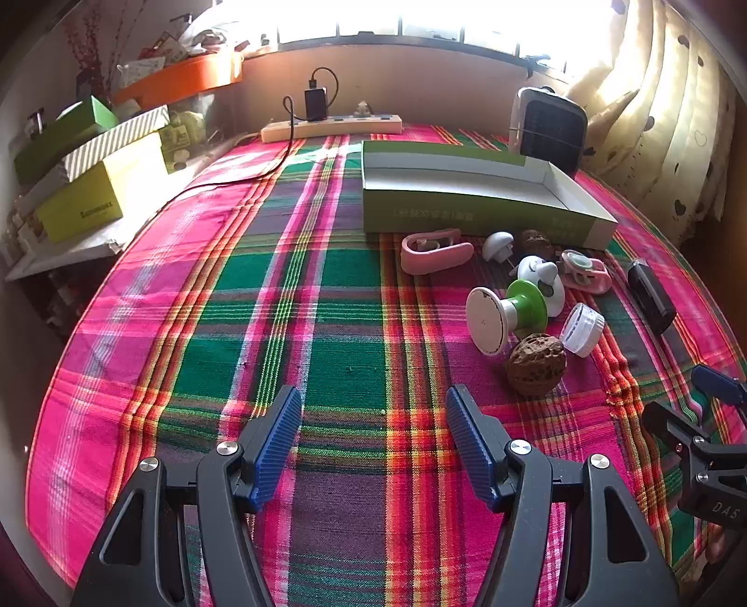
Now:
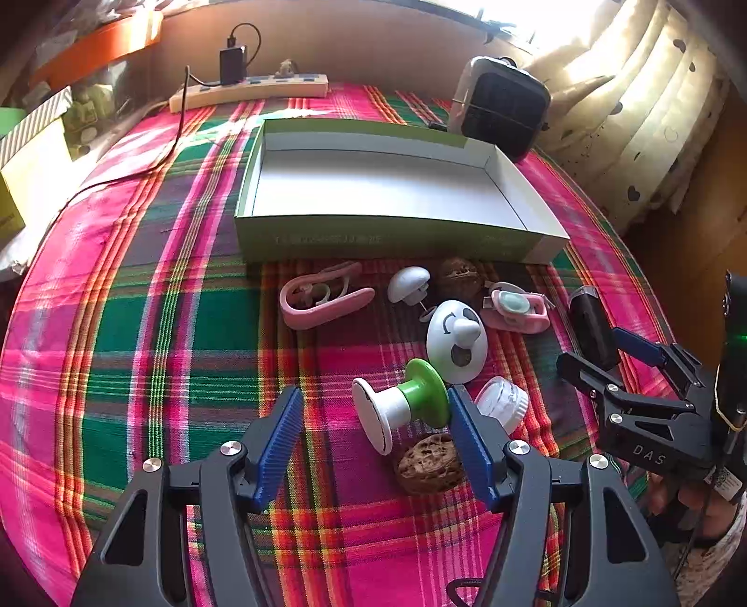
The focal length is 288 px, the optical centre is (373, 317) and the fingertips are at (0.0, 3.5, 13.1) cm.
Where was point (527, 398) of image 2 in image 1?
[603, 326]
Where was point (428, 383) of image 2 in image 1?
[529, 296]
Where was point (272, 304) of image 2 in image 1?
[391, 258]
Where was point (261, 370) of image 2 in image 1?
[384, 299]
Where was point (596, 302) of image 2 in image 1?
[648, 269]
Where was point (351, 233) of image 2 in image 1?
[452, 210]
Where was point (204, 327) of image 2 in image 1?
[331, 271]
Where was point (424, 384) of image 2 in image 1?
[526, 297]
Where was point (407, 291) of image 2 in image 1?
[498, 246]
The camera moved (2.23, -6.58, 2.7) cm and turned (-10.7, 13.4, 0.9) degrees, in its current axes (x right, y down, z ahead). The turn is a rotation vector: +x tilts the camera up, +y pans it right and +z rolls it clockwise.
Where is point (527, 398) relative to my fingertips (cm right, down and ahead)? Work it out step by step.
Match in image 1: (603, 326)
Lens distortion: too large to triangulate
Depth ~ 12.0 cm
Right of the camera ~ 7.4 cm
Down from the camera ~ 3.9 cm
Offset = (right, down, depth) - fingertips = (7.4, 3.9, 12.0) - (0.0, 3.5, 13.1) = (7.4, 0.4, -1.1) cm
Would the fingertips close on that exact spot? no
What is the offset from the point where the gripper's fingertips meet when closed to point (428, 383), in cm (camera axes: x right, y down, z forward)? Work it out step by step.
Match in image 1: (529, 296)
Lens distortion: significant, but it mostly cancels in the depth
Without the rotation = (529, 296) rotated by (10.7, -13.4, -0.9) degrees = (453, 243)
Disparity in y = 243 - 383 = -140 px
Pixels from centre = 243 - 317 = -74 px
Depth = (focal length * move down - pixels from centre * move ahead) / disparity = (288 * (-6.58) - (-74) * 2.7) / (-140) = (-1895.04 - (-199.8)) / (-140) = -1695.24 / (-140) = 12.1 cm
Right of the camera = (x - centre x) * depth / focal length = (428 - 373) * 12.1 / 288 = 2.3 cm
Down from the camera = (y - centre y) * depth / focal length = (383 - 317) * 12.1 / 288 = 2.8 cm
Offset = (right, down, depth) - fingertips = (2.3, 2.8, 12.1) - (0.0, 3.5, 13.1) = (2.3, -0.7, -1.0) cm
Would the fingertips close on that exact spot? maybe
